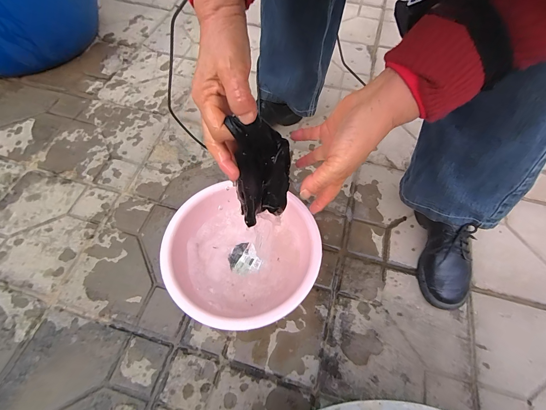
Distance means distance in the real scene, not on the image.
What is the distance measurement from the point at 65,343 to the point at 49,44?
0.80 metres

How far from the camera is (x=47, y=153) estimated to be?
0.70 meters

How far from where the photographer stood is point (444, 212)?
0.51 meters

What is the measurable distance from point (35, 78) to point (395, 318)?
115.9 cm

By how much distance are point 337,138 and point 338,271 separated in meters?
0.37

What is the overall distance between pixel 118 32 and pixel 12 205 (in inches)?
27.90

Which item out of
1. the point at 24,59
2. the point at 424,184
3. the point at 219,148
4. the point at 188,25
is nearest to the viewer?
the point at 219,148

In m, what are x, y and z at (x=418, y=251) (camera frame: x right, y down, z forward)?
(0.307, 0.098, 0.588)

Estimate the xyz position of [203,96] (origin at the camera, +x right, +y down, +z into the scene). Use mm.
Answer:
(-63, -99, 255)

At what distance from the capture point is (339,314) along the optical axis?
524 mm

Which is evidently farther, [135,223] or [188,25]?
[188,25]

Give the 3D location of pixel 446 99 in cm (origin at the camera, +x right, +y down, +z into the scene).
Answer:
(14.1, -8.6, 22.7)

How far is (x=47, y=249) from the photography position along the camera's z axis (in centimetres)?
57.8

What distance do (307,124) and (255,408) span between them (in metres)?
0.65

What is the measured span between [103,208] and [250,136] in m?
0.52

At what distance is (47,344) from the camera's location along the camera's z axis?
490 mm

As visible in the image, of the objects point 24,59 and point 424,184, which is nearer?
point 424,184

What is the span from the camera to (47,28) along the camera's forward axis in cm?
75.9

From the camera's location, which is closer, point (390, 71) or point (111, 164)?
point (390, 71)

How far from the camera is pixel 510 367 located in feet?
1.62

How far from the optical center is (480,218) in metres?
0.49

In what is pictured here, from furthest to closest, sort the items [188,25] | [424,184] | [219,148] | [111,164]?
[188,25] → [111,164] → [424,184] → [219,148]

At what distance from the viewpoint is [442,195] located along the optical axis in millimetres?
466
